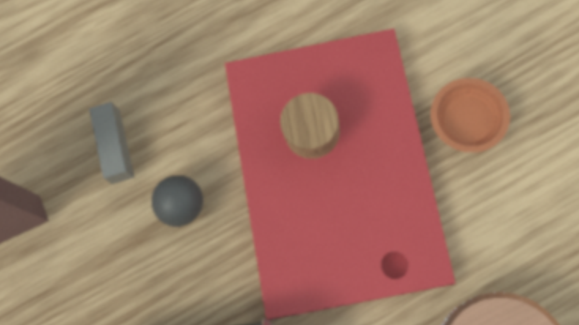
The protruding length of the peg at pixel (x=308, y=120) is 30mm.
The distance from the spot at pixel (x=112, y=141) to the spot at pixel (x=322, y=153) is 152mm.
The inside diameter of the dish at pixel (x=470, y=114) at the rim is 46mm.
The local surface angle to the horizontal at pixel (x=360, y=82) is 0°.
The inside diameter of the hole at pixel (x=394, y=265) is 19mm.
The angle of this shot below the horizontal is 76°.
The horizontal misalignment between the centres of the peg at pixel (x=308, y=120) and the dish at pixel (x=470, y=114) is 113mm.
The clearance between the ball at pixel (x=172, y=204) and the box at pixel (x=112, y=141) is 24mm.
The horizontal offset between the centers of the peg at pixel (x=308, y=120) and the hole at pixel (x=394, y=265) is 110mm.
